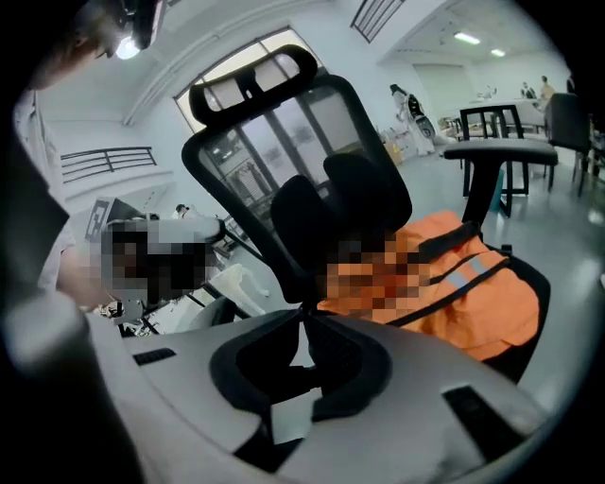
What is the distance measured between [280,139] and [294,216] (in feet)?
0.68

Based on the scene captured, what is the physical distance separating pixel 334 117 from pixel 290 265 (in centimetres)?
42.0

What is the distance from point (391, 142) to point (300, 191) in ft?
10.66

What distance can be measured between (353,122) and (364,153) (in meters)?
0.10

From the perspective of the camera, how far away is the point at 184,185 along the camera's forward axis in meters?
3.01

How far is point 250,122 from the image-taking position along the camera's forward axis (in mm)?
315

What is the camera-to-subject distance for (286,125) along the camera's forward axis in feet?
1.05

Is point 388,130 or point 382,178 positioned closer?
point 382,178

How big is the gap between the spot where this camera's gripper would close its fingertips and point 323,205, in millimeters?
286

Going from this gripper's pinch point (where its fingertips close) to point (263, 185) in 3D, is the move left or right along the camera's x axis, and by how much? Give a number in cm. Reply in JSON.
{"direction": "left", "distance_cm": 9.4}

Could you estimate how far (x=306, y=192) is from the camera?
342mm

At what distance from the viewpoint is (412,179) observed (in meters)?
1.66

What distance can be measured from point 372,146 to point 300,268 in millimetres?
393

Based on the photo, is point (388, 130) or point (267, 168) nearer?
point (267, 168)

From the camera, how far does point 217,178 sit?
1.035ft

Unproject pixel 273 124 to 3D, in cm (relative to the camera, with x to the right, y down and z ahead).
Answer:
(-8.0, -30.9, 31.9)

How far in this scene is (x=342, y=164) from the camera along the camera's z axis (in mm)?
337

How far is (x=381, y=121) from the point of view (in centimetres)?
252.0

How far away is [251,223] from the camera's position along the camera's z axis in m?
0.34

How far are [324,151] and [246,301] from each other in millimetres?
1220

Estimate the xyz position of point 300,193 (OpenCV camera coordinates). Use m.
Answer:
(-0.008, -0.113, 0.340)

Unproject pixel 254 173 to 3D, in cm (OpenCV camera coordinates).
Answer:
(-12.3, -16.7, 33.5)

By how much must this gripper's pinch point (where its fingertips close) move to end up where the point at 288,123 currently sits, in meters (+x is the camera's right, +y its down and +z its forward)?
(-0.032, -0.363, 0.214)
